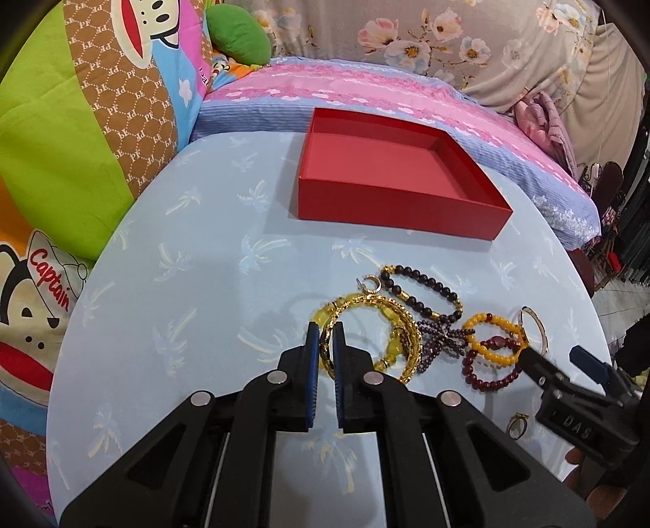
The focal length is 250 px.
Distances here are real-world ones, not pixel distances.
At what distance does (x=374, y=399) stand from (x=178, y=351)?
151 millimetres

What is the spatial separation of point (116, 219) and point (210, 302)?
0.197 metres

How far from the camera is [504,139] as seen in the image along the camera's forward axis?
54.3 cm

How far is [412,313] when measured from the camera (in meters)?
0.194

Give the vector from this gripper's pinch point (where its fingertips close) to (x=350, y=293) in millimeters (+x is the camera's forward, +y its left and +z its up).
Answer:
(68, -20, 11)

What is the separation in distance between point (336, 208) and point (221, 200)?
13.0 centimetres

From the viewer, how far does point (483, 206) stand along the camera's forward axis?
220mm

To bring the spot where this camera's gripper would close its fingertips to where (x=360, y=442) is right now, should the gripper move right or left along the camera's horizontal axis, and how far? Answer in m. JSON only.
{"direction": "right", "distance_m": 0.023}

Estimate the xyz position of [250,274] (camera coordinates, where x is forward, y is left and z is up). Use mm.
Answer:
(201, 62, -9)

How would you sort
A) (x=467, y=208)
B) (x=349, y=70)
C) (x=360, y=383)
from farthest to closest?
1. (x=349, y=70)
2. (x=467, y=208)
3. (x=360, y=383)

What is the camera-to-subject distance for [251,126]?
420mm

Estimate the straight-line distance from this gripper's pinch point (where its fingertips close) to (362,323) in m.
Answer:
0.061

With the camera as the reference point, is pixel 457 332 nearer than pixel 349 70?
Yes

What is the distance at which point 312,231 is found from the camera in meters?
0.239

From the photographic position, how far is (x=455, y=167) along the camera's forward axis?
345 mm

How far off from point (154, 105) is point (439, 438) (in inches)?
17.39

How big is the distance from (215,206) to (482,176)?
13.50 inches

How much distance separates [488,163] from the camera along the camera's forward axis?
0.443 meters

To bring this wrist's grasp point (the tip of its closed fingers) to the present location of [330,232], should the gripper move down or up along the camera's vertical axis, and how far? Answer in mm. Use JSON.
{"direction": "up", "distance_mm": 65}

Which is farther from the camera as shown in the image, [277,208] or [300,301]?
[277,208]

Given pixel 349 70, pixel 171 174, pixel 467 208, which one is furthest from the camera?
pixel 349 70

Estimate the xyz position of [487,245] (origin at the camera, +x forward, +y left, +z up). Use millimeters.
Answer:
(255, -195, 21)

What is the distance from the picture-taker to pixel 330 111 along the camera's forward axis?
36.3cm

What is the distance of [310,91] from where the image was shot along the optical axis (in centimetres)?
48.0

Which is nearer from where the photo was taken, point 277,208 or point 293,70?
point 277,208

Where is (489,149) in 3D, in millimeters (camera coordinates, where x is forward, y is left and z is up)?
(431, -370, 257)

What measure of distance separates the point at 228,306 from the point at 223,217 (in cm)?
10.5
